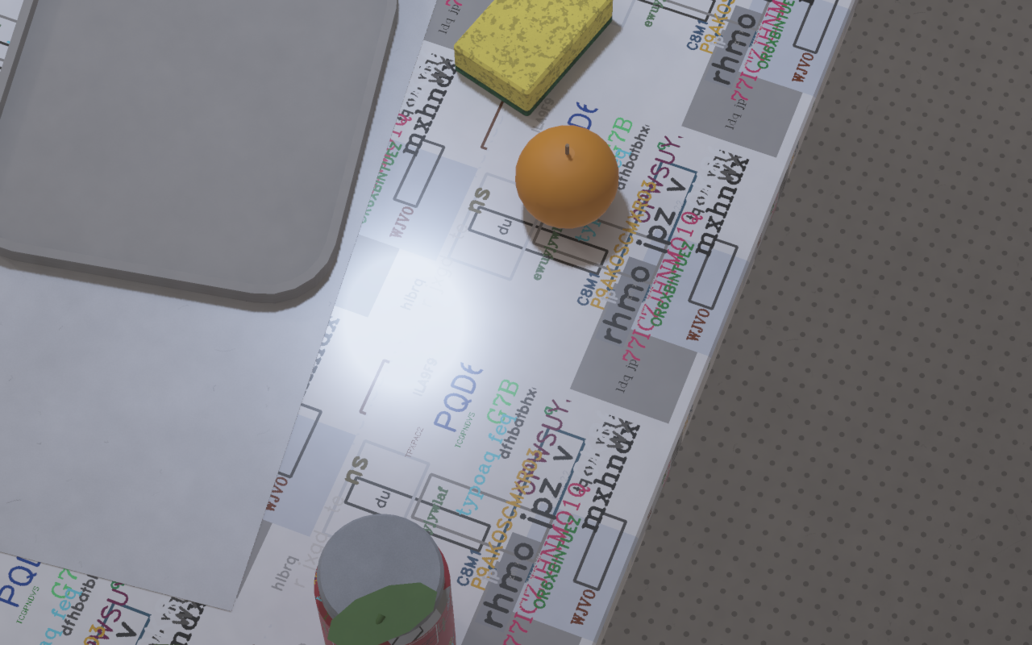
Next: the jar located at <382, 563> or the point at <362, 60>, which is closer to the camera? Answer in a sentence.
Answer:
The jar located at <382, 563> is the nearer one.
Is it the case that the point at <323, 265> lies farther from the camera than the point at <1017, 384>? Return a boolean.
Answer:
false
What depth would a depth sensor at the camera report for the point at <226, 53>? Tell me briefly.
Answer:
Somewhere near 6.1 ft.
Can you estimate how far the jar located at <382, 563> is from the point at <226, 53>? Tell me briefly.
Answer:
Roughly 1.5 ft.
